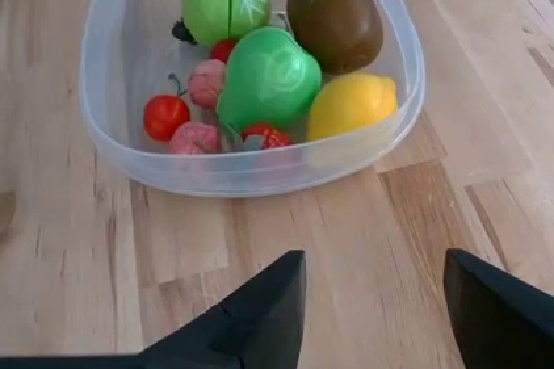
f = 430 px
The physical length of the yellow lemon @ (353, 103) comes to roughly 4.3 cm.
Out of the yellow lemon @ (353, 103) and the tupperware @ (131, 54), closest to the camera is the yellow lemon.
